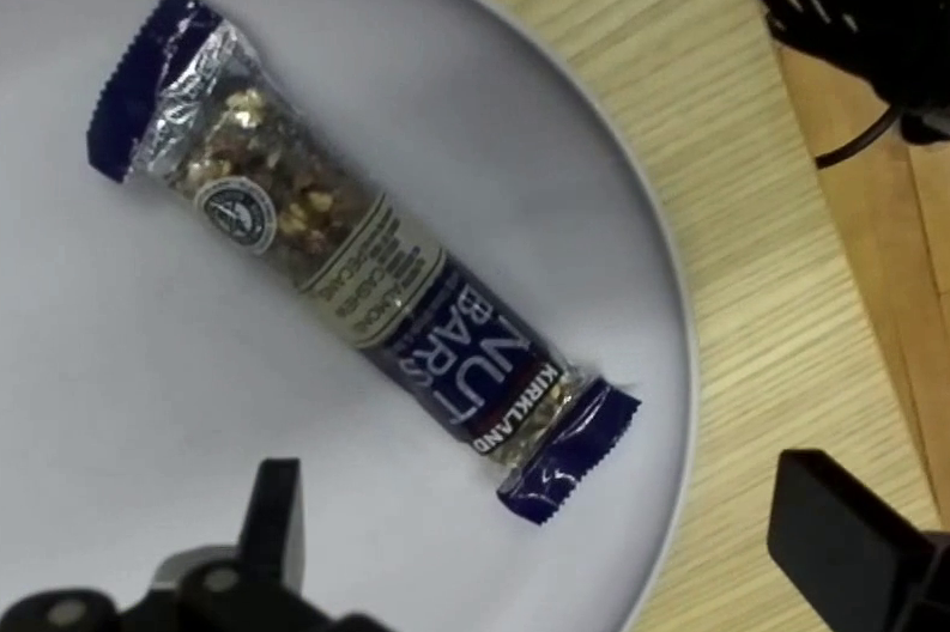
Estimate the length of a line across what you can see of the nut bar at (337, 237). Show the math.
Actual size ~ 16.0 cm
Edge pixels: (121, 60), (603, 456)
Apparent size = sqrt((603 - 121)**2 + (456 - 60)**2) = 624 px
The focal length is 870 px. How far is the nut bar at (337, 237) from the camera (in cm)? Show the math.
Distance from the camera = focal length * actual size / apparent size = 870 * 16.0 / 624 = 22.3 cm
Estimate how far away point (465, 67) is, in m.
0.22
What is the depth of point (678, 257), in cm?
23.1
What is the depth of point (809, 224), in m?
0.25
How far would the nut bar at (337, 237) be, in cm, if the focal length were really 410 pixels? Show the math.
Distance from the camera = focal length * actual size / apparent size = 410 * 16.0 / 624 = 10.5 cm
